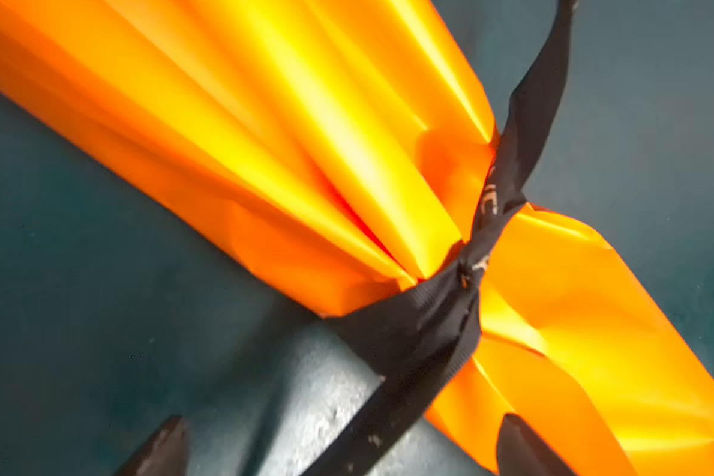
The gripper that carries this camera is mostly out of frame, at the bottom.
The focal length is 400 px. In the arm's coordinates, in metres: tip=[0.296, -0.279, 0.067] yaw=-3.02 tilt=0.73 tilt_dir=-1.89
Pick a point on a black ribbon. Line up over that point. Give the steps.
Black ribbon: pixel (426, 327)
Spot straight below the gripper: (335, 443)
Offset right in the image: about 0.029 m
Offset up in the image: about 0.024 m
Image right, in the arm's axes = (cos(yaw), sin(yaw)) = (cos(-3.02), sin(-3.02)) = (-0.993, -0.121)
Image up, in the arm's axes = (-sin(yaw), cos(yaw)) = (0.121, -0.993)
Move = offset right * image right + offset up * image up = 0.029 * (-0.993, -0.121) + 0.024 * (0.121, -0.993) = (-0.026, -0.027) m
Target = tip + move = (0.296, -0.279) + (-0.026, -0.027) = (0.270, -0.306) m
Length of the move = sqrt((-0.026)^2 + (-0.027)^2) = 0.037 m
Already lined up (within 0.02 m)? 0.037 >= 0.02, so no
